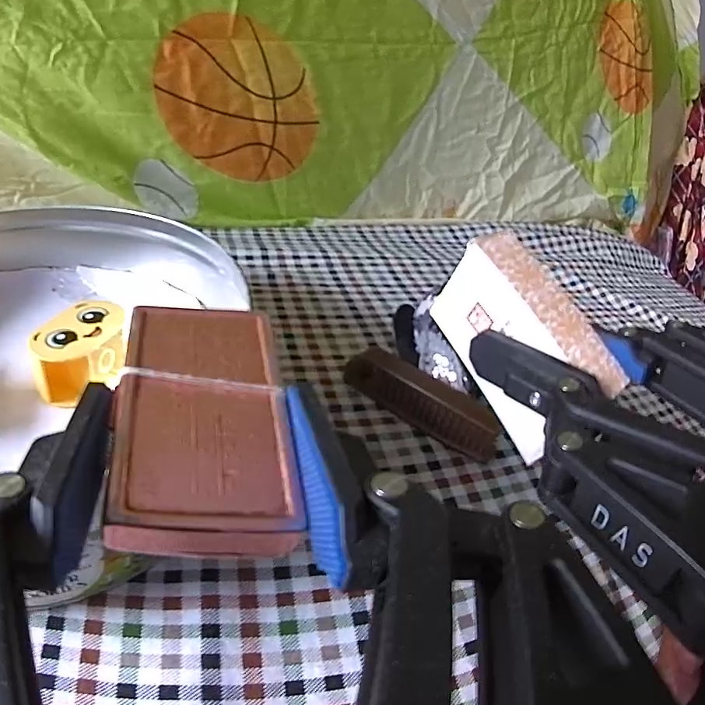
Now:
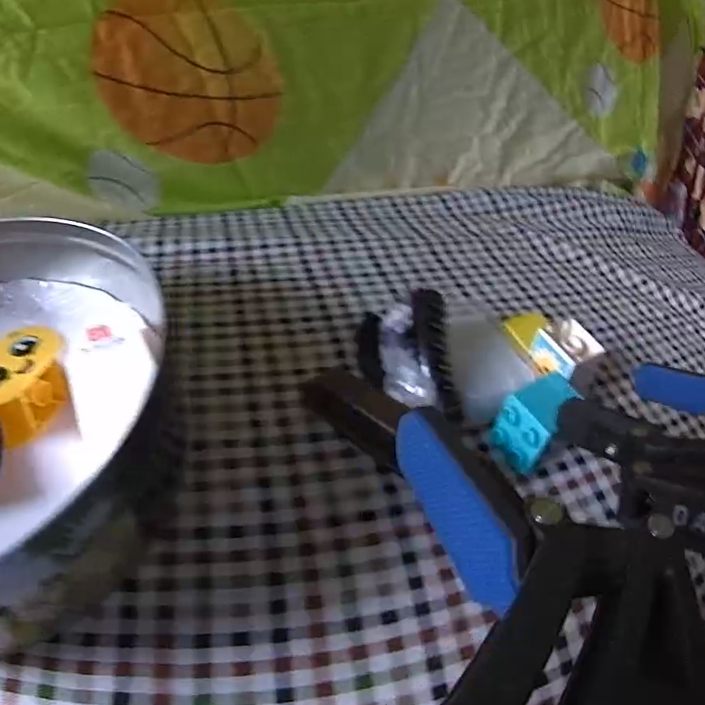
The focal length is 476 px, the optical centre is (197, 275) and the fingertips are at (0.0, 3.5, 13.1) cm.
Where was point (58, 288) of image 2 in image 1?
[113, 276]
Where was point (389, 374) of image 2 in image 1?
[423, 355]
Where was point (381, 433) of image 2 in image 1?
[422, 401]
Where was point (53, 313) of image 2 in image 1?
[108, 297]
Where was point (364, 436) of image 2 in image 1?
[401, 405]
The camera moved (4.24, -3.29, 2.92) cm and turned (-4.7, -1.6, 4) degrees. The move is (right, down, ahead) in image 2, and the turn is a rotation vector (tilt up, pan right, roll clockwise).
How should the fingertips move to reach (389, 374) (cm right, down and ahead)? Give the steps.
Match in image 1: (423, 355)
Lens distortion: large, but it mostly cancels out here
Corrected for the turn = (423, 355) rotated by (4.7, 1.6, -4) degrees = (441, 300)
Parallax in y = 300 - 374 = -74 px
Pixels from centre = 300 - 275 = 25 px
Depth = (focal length * move down - pixels from centre * move ahead) / parallax = (476 * (-3.29) - 25 * 2.92) / (-74) = (-1566.04 - 73) / (-74) = -1639.04 / (-74) = 22.1 cm
Right of the camera ≈ 9.6 cm
Down from the camera ≈ 5.0 cm
Offset = (right, down, depth) - fingertips = (9.6, 5.0, 22.1) - (0.0, 3.5, 13.1) = (9.6, 1.5, 9.0) cm
Between the fingers? no
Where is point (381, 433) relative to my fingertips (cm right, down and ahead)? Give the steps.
Match in image 1: (422, 401)
Lens distortion: large, but it mostly cancels out here
Corrected for the turn = (422, 401) rotated by (4.7, 1.6, -4) degrees = (441, 345)
Parallax in y = 345 - 433 = -88 px
Pixels from centre = 345 - 275 = 70 px
Depth = (focal length * move down - pixels from centre * move ahead) / parallax = (476 * (-3.29) - 70 * 2.92) / (-88) = (-1566.04 - 204.4) / (-88) = -1770.44 / (-88) = 20.1 cm
Right of the camera ≈ 8.6 cm
Down from the camera ≈ 7.4 cm
Offset = (right, down, depth) - fingertips = (8.6, 7.4, 20.1) - (0.0, 3.5, 13.1) = (8.6, 3.9, 7.0) cm
Between the fingers? no
